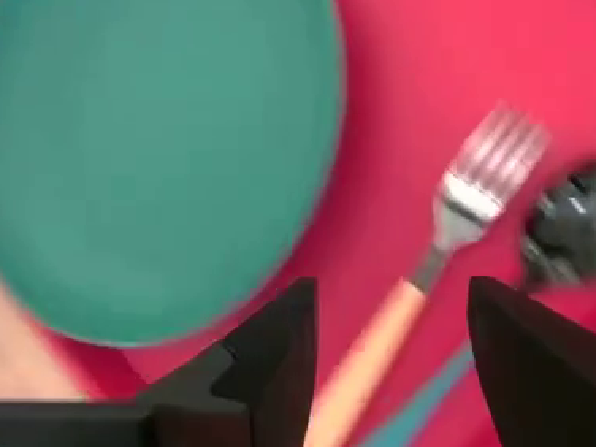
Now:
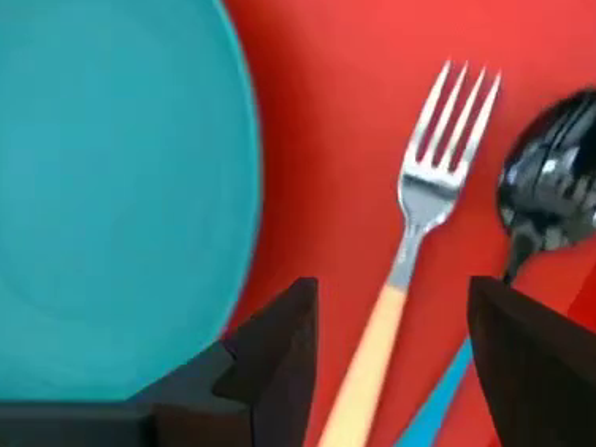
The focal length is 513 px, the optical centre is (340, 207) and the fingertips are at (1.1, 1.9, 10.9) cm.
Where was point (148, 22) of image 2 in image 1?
[258, 13]
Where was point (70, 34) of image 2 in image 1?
[188, 4]
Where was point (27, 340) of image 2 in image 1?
[82, 266]
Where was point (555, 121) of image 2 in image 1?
[586, 170]
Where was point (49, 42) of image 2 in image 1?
[168, 6]
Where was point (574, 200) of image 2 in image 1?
[590, 241]
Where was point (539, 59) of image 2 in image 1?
[580, 119]
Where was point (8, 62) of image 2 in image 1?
[128, 15]
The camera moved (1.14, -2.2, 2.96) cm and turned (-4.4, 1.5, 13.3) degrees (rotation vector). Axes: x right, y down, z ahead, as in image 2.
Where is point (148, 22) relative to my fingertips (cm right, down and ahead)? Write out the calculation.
Same point in image 1: (258, 13)
Lens distortion: small
Corrected for the turn = (258, 13) rotated by (4.4, -1.5, -13.3) degrees = (193, -7)
Parallax in x = 193 - 148 = 45 px
Pixels from centre = 193 - 340 = -147 px
Depth = (focal length * move right - pixels from centre * move ahead) / parallax = (513 * 1.14 - (-147) * 2.96) / 45 = (584.82 - (-435.12)) / 45 = 1019.94 / 45 = 22.7 cm
Right of the camera ≈ -8.6 cm
Down from the camera ≈ -8.3 cm
From the fingertips = (right, down, depth) - fingertips = (-8.6, -8.3, 22.7) - (1.1, 1.9, 10.9) = (-9.7, -10.2, 11.8) cm
Would closing now pinch that exact spot? no
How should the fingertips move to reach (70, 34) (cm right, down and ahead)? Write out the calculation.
Same point in image 1: (188, 4)
Lens distortion: small
Corrected for the turn = (188, 4) rotated by (4.4, -1.5, -13.3) degrees = (119, -1)
Parallax in x = 119 - 70 = 49 px
Pixels from centre = 119 - 340 = -221 px
Depth = (focal length * move right - pixels from centre * move ahead) / parallax = (513 * 1.14 - (-221) * 2.96) / 49 = (584.82 - (-654.16)) / 49 = 1238.98 / 49 = 25.3 cm
Right of the camera ≈ -13.5 cm
Down from the camera ≈ -8.7 cm
From the fingertips = (right, down, depth) - fingertips = (-13.5, -8.7, 25.3) - (1.1, 1.9, 10.9) = (-14.6, -10.6, 14.4) cm
Would closing now pinch that exact spot? no
